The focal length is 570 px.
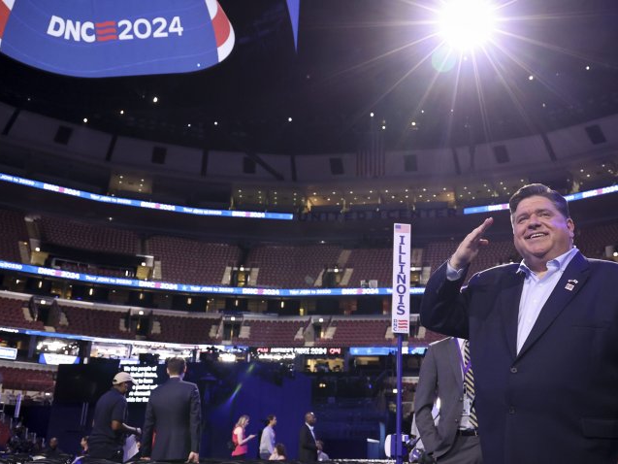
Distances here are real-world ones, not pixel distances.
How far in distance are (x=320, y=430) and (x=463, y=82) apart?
794 inches

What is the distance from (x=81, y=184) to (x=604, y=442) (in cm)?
3773

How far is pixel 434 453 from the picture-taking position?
4347mm

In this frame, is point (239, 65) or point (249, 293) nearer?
point (239, 65)

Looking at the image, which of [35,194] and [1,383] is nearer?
[1,383]

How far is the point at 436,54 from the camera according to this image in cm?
2755

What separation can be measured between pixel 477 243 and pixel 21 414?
27.2m

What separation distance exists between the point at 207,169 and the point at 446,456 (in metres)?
36.5

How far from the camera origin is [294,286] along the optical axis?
37664 millimetres

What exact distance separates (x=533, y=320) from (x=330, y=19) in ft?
76.4

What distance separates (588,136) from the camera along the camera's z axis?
34.0 meters

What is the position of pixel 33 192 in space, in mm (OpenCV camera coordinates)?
(-16809, -2403, 35244)

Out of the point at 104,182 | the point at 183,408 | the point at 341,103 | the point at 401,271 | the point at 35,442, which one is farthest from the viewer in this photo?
the point at 104,182

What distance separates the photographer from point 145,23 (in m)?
7.00

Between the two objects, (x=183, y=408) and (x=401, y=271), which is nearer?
(x=183, y=408)

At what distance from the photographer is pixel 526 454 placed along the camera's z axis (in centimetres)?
211

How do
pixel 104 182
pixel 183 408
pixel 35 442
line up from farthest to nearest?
pixel 104 182 > pixel 35 442 > pixel 183 408

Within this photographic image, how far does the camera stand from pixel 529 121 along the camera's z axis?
34.2 m

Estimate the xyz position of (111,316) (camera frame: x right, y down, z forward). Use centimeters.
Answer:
(-1204, 517, 3496)

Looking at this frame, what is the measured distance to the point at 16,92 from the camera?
104 feet

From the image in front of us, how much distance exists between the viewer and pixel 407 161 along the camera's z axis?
3913 centimetres

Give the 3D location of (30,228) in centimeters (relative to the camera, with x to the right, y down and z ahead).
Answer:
(-1746, -22, 3624)

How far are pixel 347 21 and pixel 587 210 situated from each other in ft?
68.9
